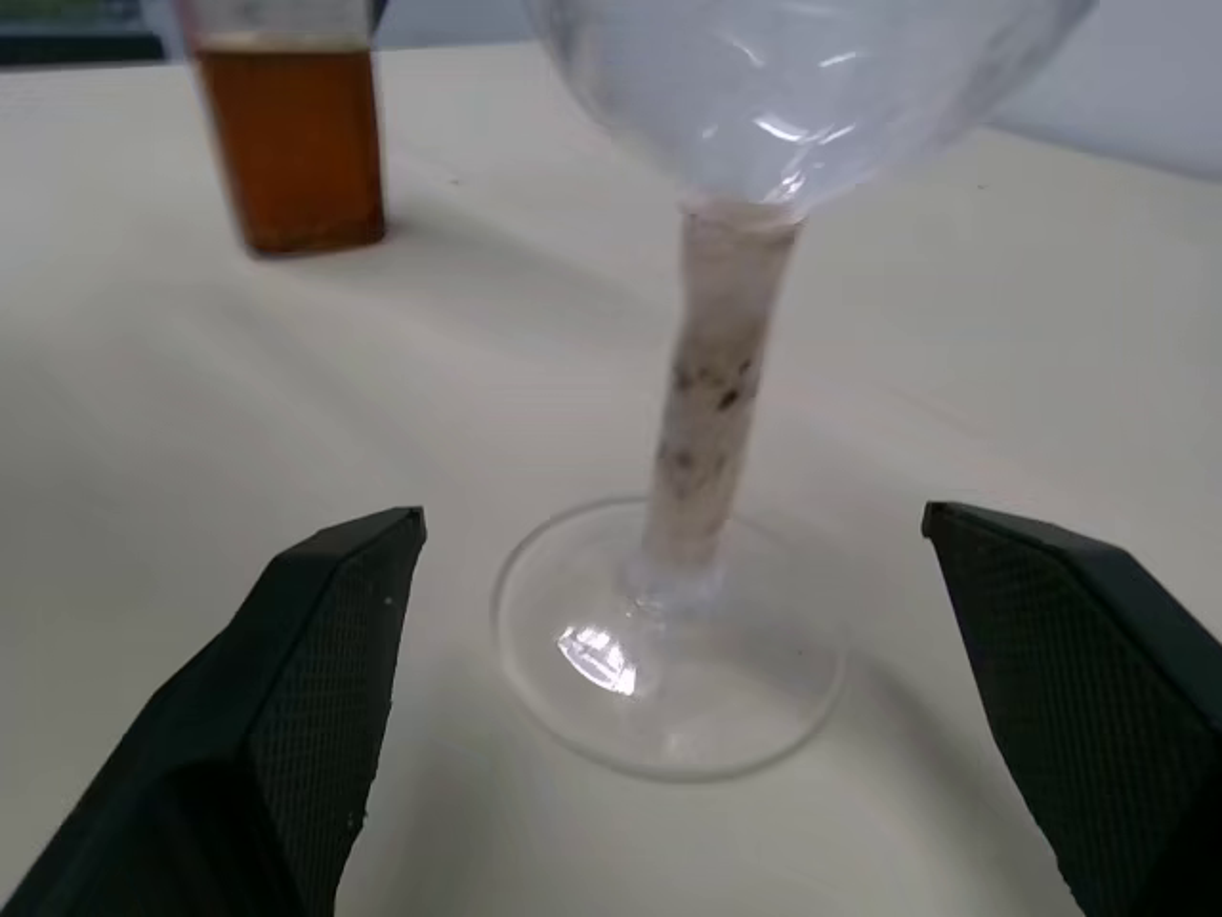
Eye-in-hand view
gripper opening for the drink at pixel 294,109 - 5.6 centimeters
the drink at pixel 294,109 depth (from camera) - 26.2 centimeters
